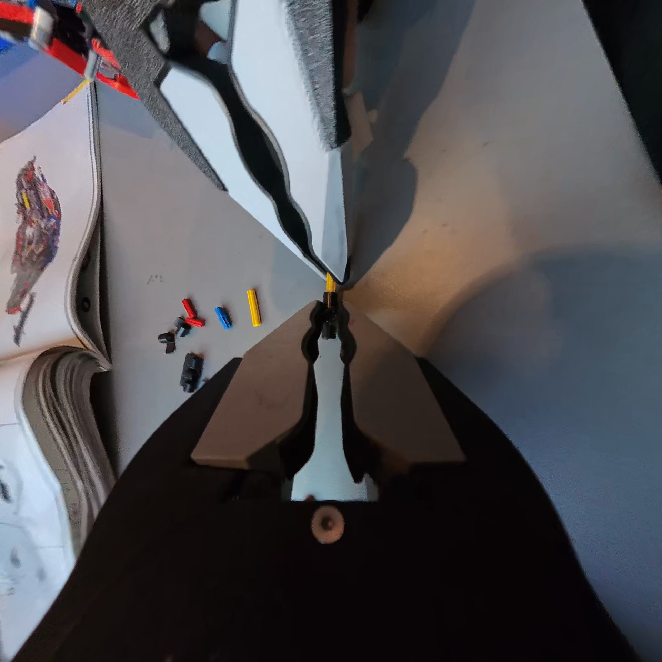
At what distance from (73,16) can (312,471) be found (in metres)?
0.315

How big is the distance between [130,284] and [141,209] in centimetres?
6.1

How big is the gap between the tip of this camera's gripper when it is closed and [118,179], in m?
0.229

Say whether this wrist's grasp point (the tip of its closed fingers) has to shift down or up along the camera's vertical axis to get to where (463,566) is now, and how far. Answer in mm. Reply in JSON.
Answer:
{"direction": "down", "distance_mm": 53}

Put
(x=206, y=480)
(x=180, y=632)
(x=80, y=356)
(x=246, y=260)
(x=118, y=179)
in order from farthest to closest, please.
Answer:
(x=118, y=179) > (x=80, y=356) > (x=246, y=260) > (x=206, y=480) > (x=180, y=632)

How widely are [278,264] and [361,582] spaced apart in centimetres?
15.5

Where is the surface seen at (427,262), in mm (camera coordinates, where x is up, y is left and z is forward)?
(34, -47, 137)

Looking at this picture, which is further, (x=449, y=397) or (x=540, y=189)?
(x=540, y=189)

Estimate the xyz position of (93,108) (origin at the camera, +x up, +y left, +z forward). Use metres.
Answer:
(0.200, 0.213, 0.249)

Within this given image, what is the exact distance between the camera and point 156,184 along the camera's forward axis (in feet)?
0.714

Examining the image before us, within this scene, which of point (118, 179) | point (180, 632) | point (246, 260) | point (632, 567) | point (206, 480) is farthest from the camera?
point (118, 179)

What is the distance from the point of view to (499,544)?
47 mm

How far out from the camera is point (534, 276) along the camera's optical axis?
12.0 centimetres

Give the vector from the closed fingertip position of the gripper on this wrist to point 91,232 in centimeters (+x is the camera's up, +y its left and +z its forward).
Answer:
(6.7, 19.9, 7.9)

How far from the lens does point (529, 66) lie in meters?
0.122

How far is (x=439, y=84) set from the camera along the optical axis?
137 mm

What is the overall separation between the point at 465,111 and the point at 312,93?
0.297 ft

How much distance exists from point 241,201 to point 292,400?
9.7 centimetres

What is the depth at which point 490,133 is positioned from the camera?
0.127 meters

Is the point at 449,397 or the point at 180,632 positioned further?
the point at 449,397

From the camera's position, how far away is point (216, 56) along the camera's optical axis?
0.347 ft

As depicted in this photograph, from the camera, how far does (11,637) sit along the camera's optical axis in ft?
0.873

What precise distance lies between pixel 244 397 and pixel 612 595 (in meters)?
0.158

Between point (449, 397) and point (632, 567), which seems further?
point (632, 567)

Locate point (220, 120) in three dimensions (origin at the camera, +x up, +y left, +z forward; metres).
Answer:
(0.078, 0.041, 0.103)

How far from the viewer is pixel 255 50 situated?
0.082 m

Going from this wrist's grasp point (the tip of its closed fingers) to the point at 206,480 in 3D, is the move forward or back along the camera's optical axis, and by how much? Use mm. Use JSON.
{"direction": "back", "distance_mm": 92}
